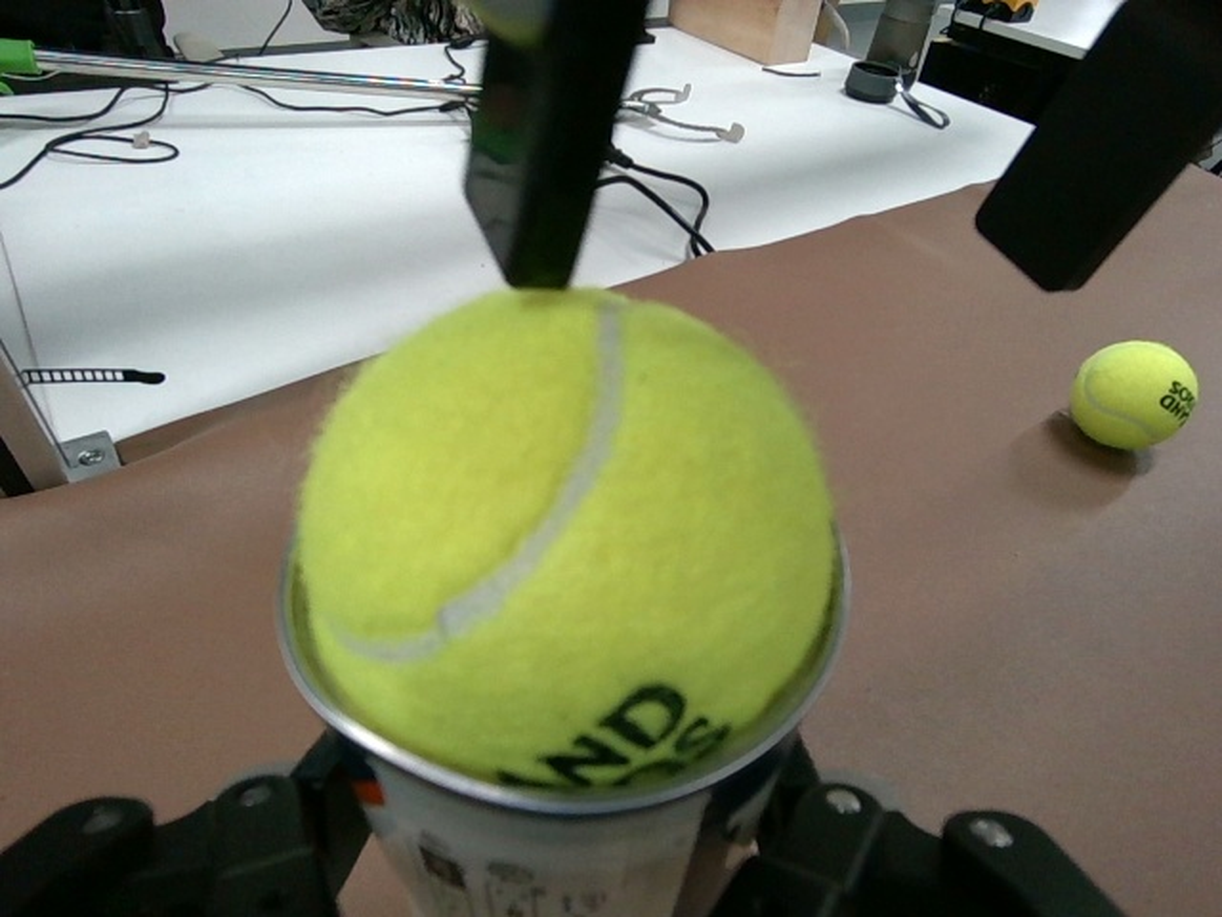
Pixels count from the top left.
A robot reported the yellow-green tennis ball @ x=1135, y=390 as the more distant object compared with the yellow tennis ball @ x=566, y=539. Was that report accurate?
yes

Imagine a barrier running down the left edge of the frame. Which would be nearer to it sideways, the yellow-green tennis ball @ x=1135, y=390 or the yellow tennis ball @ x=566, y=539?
the yellow tennis ball

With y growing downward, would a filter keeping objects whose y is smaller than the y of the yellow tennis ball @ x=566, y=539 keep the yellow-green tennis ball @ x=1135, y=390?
yes

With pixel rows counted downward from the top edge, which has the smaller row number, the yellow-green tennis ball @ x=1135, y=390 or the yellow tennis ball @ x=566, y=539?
the yellow-green tennis ball

